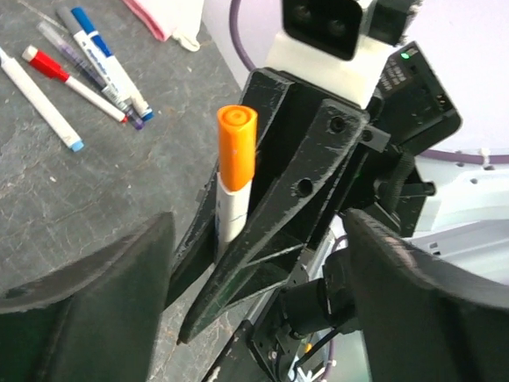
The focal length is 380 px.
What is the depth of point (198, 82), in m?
0.60
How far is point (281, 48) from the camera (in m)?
0.20
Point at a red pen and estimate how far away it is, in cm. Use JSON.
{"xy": [37, 57], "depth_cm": 34.2}
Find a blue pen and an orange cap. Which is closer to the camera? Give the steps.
Blue pen: at (140, 104), depth ≈ 43.5 cm
Orange cap: at (235, 116), depth ≈ 11.9 cm
Comparison: 11.9 < 43.5
Answer: orange cap
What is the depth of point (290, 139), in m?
0.19
